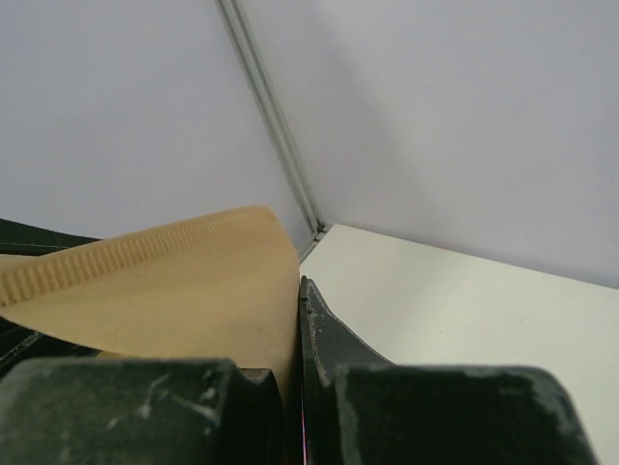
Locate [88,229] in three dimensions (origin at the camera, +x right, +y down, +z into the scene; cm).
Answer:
(-32.1, -1.0, 54.6)

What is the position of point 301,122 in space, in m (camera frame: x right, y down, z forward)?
(-0.016, -0.220, 0.739)

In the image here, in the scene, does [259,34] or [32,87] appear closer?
[32,87]

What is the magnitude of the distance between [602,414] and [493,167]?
34.5 cm

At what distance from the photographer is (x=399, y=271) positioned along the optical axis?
2.365 feet

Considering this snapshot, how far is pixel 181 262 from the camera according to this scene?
0.113 meters

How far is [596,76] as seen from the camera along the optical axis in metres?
0.416

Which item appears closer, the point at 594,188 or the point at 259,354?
the point at 259,354

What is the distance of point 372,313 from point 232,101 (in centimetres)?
45.7

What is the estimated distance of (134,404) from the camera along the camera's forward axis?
1.22 inches

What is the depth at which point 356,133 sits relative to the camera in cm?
67.4

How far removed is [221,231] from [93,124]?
0.501 metres

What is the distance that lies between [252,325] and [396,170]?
620 millimetres

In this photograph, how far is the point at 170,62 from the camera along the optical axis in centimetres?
58.6

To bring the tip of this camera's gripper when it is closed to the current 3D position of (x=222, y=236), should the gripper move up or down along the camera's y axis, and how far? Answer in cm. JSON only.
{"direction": "up", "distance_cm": 2.0}

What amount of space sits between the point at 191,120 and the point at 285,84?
18.8cm

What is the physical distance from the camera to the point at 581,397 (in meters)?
0.475

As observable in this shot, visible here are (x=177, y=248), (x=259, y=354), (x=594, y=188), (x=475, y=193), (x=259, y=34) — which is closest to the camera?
(x=259, y=354)

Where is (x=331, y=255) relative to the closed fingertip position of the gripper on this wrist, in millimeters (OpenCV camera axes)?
(50, 21, 664)

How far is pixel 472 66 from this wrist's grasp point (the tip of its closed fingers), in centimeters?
46.4

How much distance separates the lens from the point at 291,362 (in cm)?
7.6

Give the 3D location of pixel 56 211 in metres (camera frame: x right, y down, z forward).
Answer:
(-0.344, -0.033, 0.511)

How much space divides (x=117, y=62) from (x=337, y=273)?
516 mm

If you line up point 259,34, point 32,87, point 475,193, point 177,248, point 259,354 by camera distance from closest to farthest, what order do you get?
point 259,354, point 177,248, point 32,87, point 475,193, point 259,34

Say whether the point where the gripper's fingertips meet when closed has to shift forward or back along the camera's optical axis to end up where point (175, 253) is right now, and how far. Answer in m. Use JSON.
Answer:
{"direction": "back", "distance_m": 0.035}

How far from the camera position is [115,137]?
1.802 ft
